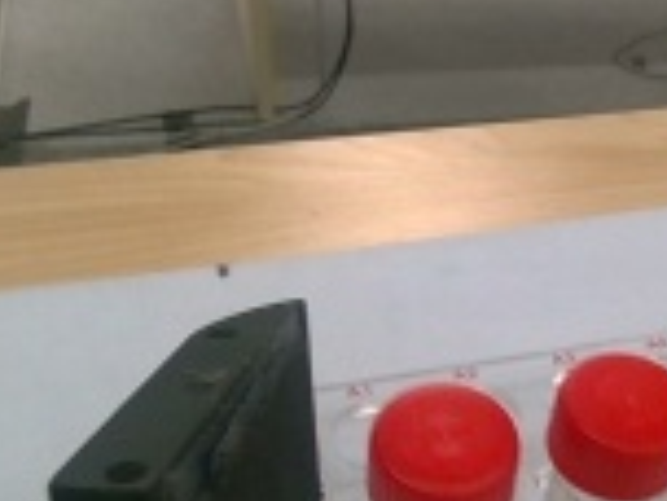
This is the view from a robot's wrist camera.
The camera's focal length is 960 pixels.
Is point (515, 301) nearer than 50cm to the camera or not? yep
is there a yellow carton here nope
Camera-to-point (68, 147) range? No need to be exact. About 164cm.
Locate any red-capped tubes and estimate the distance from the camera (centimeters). (445, 463), 12cm
